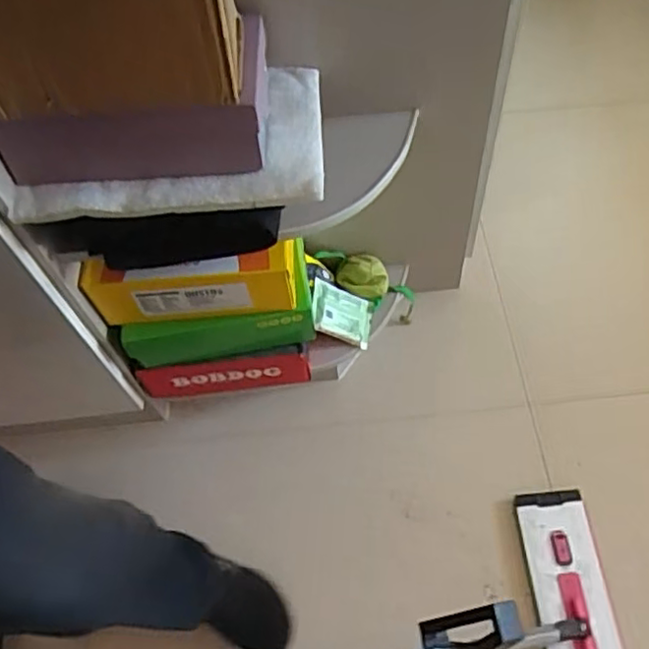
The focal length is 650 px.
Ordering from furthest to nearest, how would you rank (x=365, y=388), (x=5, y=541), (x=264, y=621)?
1. (x=365, y=388)
2. (x=264, y=621)
3. (x=5, y=541)

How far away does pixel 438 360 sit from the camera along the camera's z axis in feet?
4.335

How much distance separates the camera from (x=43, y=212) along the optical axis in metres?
0.731

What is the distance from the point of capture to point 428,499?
119.1 centimetres

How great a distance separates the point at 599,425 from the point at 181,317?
0.811 meters

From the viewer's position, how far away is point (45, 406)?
1180 mm

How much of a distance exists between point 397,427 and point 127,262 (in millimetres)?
638

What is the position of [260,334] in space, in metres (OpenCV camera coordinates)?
(-0.101, 0.013, 1.050)

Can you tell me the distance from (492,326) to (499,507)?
0.355m

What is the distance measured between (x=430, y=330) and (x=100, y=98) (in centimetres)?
86.8

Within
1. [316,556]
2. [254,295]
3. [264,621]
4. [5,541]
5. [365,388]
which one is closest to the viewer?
[5,541]

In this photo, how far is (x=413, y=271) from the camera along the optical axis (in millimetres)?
1319

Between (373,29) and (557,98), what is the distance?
0.944 meters

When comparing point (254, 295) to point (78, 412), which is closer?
point (254, 295)

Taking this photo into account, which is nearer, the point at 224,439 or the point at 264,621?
the point at 264,621

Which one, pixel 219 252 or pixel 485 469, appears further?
pixel 485 469

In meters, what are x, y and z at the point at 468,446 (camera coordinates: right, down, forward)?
(0.272, 0.225, 1.239)

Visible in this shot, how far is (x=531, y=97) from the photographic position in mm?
1615

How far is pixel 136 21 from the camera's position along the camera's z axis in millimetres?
559

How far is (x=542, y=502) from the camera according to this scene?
1.157m

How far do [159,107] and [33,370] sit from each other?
0.639 m

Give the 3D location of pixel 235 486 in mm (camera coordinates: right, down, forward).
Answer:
(-161, 291, 1248)

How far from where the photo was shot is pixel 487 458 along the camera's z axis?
1222 millimetres
